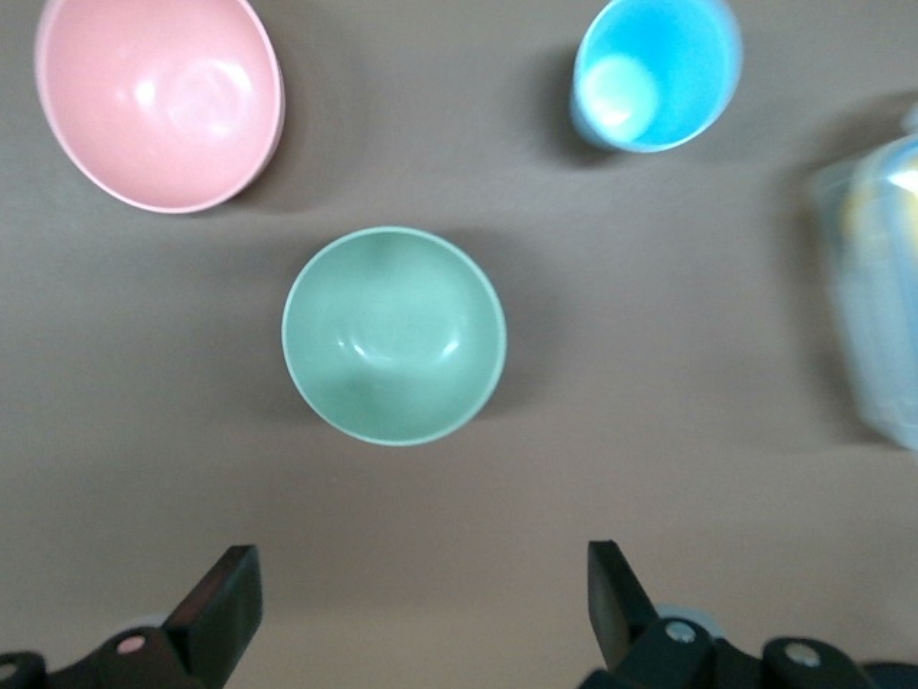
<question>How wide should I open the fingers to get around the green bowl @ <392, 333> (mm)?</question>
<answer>Side to side, the width of the green bowl @ <392, 333> is about 139 mm.</answer>
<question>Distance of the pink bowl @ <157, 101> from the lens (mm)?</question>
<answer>The range from the camera to the pink bowl @ <157, 101> is 355 mm.</answer>
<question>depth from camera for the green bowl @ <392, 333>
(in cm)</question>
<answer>Looking through the camera, the green bowl @ <392, 333> is about 38.6 cm away.</answer>
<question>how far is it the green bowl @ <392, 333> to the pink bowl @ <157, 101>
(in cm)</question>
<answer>Going straight from the green bowl @ <392, 333> to the pink bowl @ <157, 101> covers 21.3 cm.</answer>
